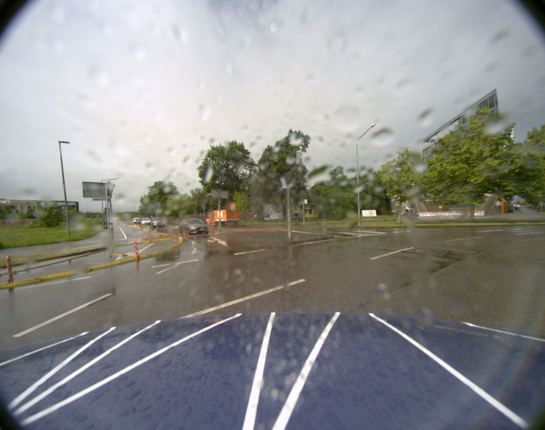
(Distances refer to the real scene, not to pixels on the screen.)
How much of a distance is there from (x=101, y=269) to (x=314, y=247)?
881 centimetres

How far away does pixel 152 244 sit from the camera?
13360 millimetres

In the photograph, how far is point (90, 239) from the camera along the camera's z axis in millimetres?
16867

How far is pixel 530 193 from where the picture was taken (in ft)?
62.6

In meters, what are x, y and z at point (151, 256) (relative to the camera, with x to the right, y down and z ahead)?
(-5.79, 1.84, 9.08)

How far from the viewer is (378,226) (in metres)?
22.5

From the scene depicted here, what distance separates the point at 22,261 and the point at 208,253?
864cm

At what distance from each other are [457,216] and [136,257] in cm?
5001

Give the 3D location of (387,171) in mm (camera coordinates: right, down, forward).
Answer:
(13355, -5388, 22514)

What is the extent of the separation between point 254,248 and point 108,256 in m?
7.05

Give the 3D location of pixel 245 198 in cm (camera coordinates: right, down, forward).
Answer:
(-563, -378, 3814)

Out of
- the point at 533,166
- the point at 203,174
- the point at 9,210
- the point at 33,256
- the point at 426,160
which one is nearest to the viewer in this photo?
the point at 33,256

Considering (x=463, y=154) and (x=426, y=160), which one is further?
(x=426, y=160)

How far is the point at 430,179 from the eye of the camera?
2061 centimetres

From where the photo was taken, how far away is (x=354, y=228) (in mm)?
20350

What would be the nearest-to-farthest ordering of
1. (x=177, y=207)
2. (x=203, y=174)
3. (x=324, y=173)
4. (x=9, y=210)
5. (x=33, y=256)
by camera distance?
1. (x=33, y=256)
2. (x=203, y=174)
3. (x=177, y=207)
4. (x=324, y=173)
5. (x=9, y=210)

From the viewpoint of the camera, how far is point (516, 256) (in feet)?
20.5

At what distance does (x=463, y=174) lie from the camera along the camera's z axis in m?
20.7

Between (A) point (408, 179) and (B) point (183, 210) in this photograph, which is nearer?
(A) point (408, 179)

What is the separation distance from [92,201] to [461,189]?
35.1 metres

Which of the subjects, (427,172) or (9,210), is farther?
(9,210)

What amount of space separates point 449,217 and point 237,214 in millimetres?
40564

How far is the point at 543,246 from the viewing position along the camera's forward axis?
26.0 feet
